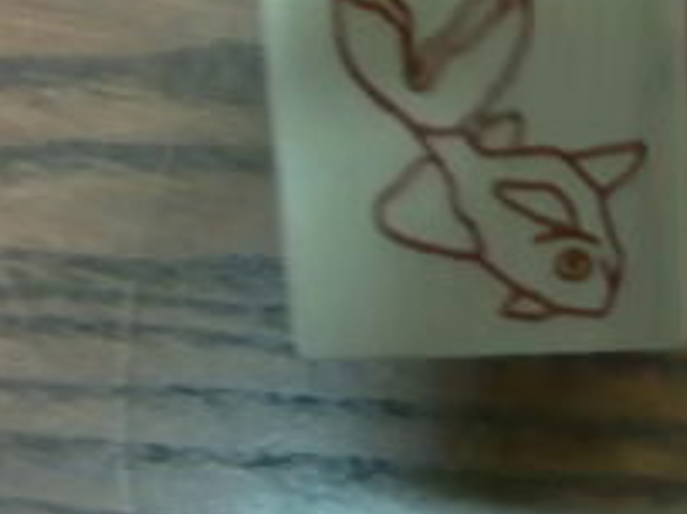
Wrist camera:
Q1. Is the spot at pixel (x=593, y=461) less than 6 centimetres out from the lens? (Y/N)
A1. N

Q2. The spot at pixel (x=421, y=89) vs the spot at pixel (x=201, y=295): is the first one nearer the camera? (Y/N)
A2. Y

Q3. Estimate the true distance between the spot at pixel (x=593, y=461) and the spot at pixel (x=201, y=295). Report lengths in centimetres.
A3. 4.4

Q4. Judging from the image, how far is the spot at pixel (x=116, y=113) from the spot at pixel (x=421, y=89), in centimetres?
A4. 4.8

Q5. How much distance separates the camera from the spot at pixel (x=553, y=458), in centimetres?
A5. 11.3

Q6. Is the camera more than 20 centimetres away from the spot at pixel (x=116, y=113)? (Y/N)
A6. N

